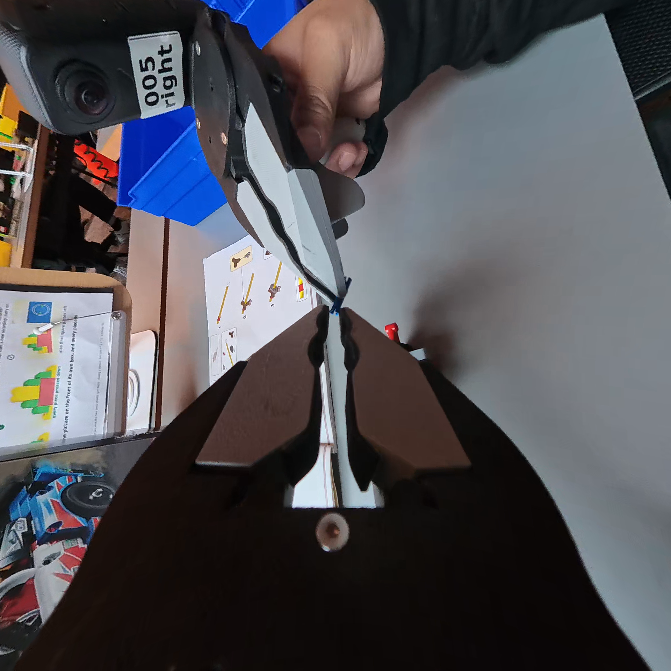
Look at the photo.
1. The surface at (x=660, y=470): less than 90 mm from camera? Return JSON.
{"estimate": false}
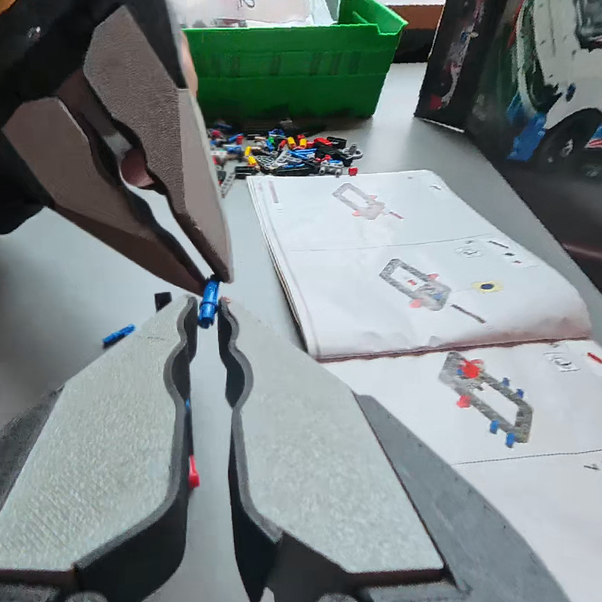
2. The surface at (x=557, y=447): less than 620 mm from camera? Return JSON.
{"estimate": true}
